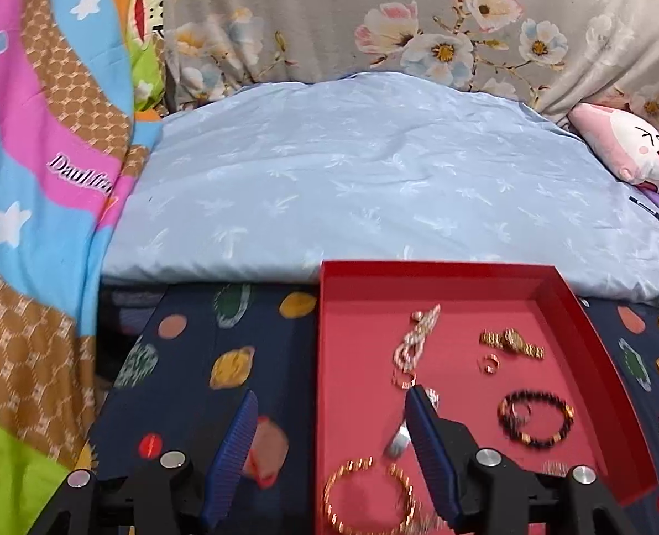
How far away does the spot at pixel x=408, y=447 sit from the point where this was shot, in millimeters? Answer in JSON. Answer: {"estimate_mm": 208}
Of the spot at pixel x=137, y=157 and the spot at pixel x=280, y=92, is the latter farther from the camera? Answer in JSON. Answer: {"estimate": true}
how far away is the spot at pixel x=182, y=35 from the spot at pixel x=268, y=199
Measure in millimeters. Answer in JSON. Answer: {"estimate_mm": 792}
Depth-wise, how much farther is the spot at pixel x=182, y=35 than the spot at pixel x=268, y=199, in millimeters? Answer in JSON. Answer: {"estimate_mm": 358}
What's the as-the-crow-flies distance from the spot at pixel x=408, y=447 to the spot at pixel x=63, y=278, in millimeters? Answer in JSON. Answer: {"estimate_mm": 365}
Tell me the distance between the camera and the spot at pixel x=63, y=278. Measure in millimeters. Answer in JSON. Answer: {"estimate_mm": 280}
Give the depth of the spot at pixel x=594, y=162 relative to the camera. Measure in millimeters. Answer in JSON. Answer: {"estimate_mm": 695}
